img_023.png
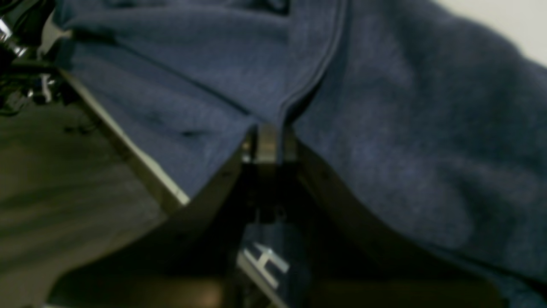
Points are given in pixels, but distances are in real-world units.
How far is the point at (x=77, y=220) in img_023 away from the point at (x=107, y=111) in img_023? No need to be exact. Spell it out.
one hundred eighty-six centimetres
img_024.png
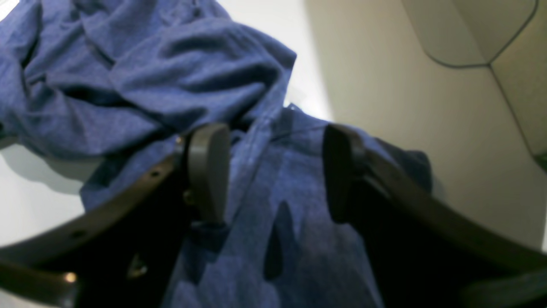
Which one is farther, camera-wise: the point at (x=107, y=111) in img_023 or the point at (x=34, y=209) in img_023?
the point at (x=34, y=209) in img_023
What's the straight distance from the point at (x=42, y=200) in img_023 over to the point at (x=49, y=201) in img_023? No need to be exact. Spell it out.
five centimetres
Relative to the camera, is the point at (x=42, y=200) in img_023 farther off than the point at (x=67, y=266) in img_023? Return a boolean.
true
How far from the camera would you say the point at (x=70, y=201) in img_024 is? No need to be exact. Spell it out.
nineteen centimetres
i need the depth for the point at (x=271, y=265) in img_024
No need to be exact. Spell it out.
seventeen centimetres
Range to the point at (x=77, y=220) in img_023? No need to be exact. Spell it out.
one hundred sixty-four centimetres
